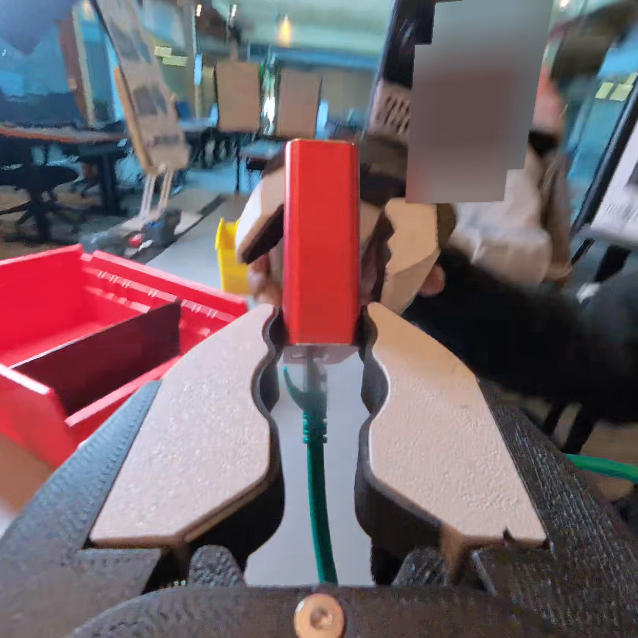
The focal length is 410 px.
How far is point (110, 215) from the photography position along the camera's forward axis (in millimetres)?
3956

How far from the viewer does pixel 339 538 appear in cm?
31.0

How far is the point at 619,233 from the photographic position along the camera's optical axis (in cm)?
64.6

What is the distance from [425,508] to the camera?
66 mm

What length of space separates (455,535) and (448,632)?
0.63 inches

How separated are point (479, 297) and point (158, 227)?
81.3 centimetres

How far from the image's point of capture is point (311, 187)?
12.3 centimetres

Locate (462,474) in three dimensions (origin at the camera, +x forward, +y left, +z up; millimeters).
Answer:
(71, -25, -27)

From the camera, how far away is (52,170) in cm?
332.1

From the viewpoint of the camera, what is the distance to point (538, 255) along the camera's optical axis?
0.85m

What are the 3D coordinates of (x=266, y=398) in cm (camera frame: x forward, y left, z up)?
(10.1, 1.3, -2.0)

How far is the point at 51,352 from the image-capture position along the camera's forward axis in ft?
1.19

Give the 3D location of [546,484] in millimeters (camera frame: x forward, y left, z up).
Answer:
(69, -39, -29)

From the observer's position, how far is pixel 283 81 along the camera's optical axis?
2373 mm
